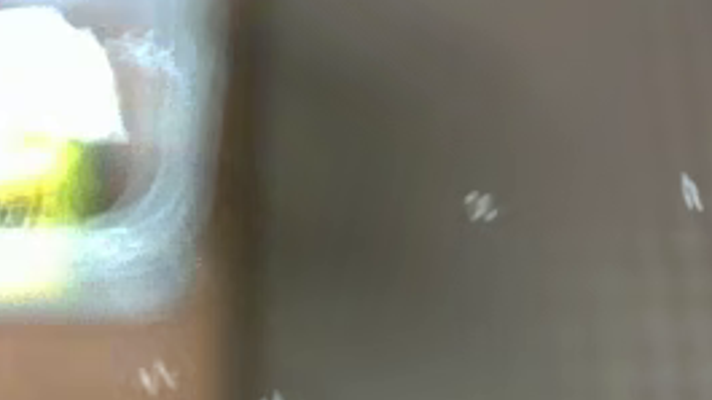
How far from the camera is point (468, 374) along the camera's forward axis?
0.303 m

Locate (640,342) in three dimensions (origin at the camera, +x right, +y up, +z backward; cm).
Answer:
(10.6, -5.2, -31.1)

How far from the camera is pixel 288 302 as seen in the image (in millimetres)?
310

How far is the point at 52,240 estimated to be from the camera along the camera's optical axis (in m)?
0.219

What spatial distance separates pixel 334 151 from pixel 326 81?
29 mm

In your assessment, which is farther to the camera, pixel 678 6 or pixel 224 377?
pixel 678 6

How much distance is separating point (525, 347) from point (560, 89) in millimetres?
108

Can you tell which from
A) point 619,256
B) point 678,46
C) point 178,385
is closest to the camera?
point 178,385

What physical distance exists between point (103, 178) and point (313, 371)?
101 mm

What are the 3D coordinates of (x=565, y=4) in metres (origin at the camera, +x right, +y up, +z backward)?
(0.087, 0.081, -0.365)

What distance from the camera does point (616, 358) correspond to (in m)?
0.308

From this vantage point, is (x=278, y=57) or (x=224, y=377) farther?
(x=278, y=57)

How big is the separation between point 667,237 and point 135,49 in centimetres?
21.3

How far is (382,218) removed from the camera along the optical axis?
0.324 m

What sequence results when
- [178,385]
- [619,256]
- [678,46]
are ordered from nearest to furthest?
1. [178,385]
2. [619,256]
3. [678,46]

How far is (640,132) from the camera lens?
1.130 feet

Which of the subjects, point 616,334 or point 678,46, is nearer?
point 616,334

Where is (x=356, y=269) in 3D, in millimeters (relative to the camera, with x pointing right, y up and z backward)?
(1, -25, -316)

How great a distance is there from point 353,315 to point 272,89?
9.3 cm

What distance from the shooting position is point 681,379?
30.6cm

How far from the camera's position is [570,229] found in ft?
1.072

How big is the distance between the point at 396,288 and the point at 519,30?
122mm

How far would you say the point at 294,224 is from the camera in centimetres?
32.1
